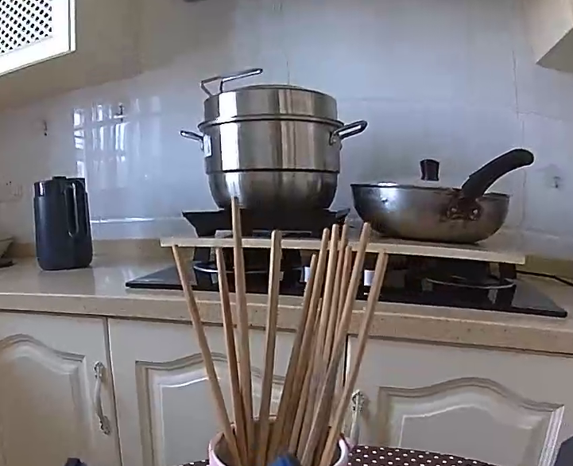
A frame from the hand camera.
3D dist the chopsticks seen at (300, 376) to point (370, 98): 1046 millimeters
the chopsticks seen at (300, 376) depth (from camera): 309 millimeters
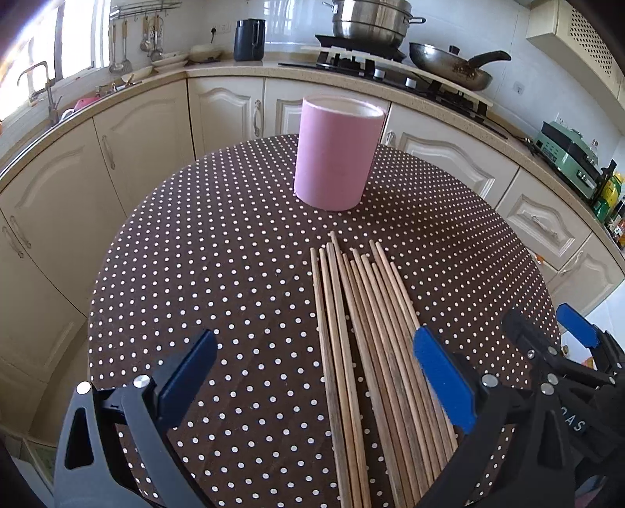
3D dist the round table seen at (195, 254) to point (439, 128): 673 millimeters
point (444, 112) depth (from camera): 484 millimeters
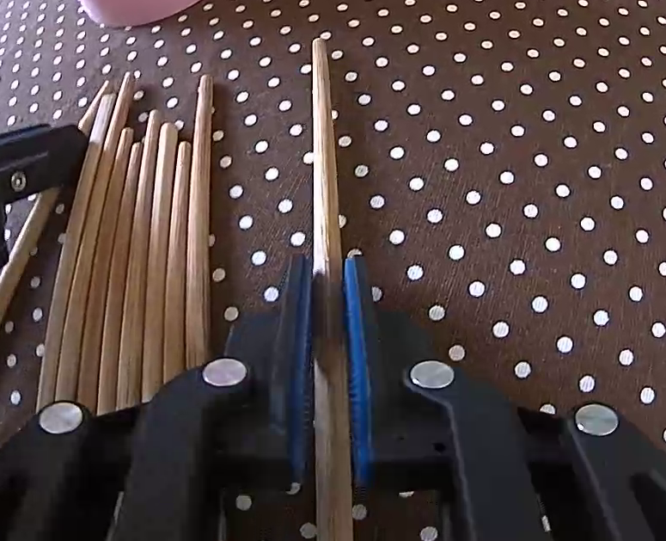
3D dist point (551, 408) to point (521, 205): 56 millimeters
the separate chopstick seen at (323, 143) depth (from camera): 151 millimeters
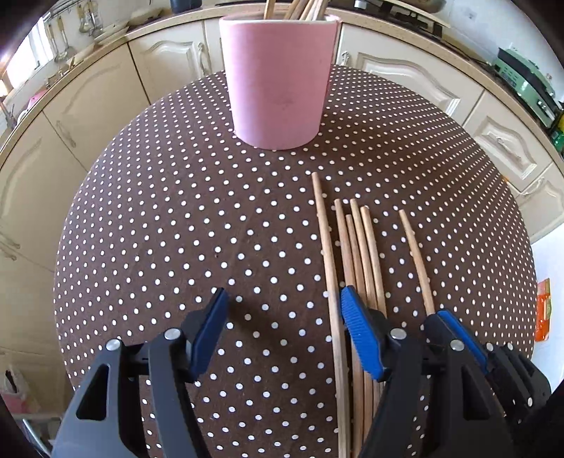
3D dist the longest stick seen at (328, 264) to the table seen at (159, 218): 127 millimeters
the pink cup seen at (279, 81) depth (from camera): 116 millimeters
